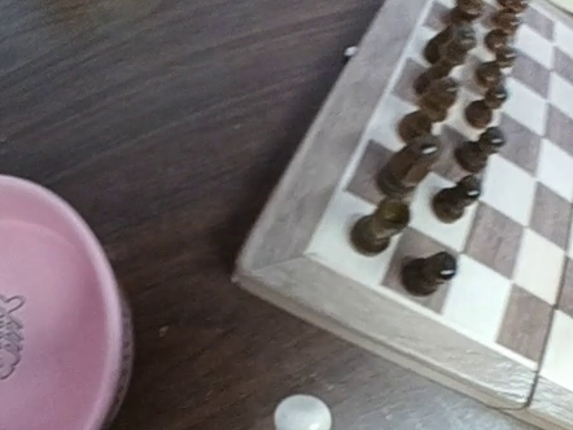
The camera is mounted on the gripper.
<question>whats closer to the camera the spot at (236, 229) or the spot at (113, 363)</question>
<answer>Going with the spot at (113, 363).</answer>
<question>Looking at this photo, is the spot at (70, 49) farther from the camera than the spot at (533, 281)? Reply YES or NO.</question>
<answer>YES.</answer>
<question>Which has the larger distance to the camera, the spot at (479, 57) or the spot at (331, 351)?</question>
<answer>Looks like the spot at (479, 57).</answer>
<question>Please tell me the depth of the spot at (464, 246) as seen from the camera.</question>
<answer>Depth: 18.4 centimeters.</answer>
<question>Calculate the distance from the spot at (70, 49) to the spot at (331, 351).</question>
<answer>They're about 21.6 centimeters apart.</answer>
